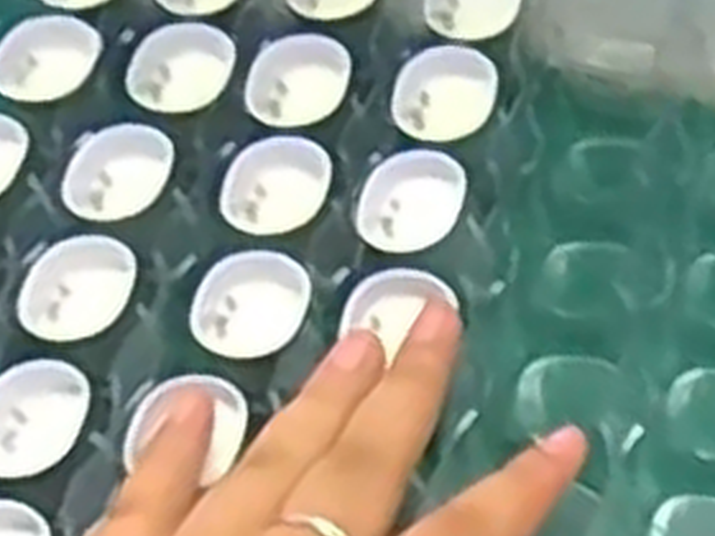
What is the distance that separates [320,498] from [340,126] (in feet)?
0.386

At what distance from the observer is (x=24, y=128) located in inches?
17.49

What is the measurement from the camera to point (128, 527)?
0.361 meters

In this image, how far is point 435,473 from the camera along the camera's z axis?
36.5cm

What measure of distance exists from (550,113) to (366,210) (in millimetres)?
57

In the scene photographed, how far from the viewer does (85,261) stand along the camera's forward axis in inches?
16.68

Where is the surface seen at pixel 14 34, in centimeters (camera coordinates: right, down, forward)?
(-9.5, -6.6, 46.6)

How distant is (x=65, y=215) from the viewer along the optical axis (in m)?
0.426

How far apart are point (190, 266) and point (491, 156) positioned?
0.266ft

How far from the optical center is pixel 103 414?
0.397 meters

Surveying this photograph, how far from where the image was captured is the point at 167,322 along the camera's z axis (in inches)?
15.99

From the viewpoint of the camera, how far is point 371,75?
435 millimetres

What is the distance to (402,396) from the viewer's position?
1.191 ft

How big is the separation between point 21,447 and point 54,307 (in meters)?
0.037

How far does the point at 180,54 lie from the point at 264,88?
3.2cm

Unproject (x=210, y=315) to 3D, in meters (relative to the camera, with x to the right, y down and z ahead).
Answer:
(-0.036, 0.012, 0.409)

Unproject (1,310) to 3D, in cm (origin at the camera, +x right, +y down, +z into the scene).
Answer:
(-8.7, 1.0, 41.6)

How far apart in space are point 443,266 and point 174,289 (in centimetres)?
6.7
